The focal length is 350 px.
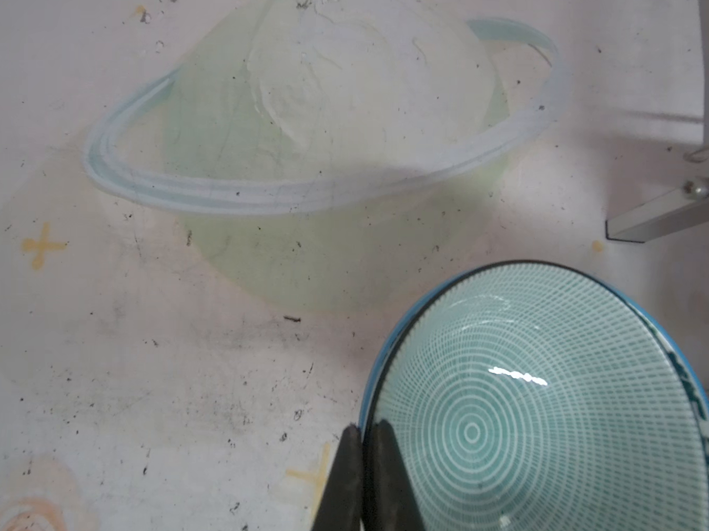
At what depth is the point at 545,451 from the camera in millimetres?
126

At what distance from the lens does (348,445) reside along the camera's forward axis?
0.085 m

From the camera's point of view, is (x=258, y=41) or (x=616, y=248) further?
(x=258, y=41)

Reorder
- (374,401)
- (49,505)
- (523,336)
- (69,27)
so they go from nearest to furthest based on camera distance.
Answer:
(374,401) → (523,336) → (49,505) → (69,27)

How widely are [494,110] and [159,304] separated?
209mm

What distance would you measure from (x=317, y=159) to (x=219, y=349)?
0.107 meters

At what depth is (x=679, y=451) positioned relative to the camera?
10.2 centimetres

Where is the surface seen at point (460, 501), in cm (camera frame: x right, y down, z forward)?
(3.8, 7.7, 12.7)

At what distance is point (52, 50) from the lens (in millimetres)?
215

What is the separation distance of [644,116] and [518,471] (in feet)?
0.631

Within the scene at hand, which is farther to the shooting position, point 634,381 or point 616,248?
point 616,248

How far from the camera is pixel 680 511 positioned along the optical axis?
100 millimetres

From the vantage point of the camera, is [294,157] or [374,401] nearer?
[374,401]

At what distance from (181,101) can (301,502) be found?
0.210 metres

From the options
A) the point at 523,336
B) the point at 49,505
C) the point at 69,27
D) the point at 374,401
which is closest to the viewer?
the point at 374,401

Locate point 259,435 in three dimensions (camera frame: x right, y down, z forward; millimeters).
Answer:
(-46, 77, 179)

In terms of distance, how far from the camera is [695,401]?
101mm

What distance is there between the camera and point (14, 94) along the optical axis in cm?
21.2

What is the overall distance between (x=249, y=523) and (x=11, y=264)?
17.7 centimetres

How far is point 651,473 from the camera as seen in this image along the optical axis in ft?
0.349

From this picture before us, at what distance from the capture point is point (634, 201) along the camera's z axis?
0.184 meters

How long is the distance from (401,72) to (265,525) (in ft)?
0.761

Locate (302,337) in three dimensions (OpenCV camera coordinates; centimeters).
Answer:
(-2.6, 3.4, 18.4)
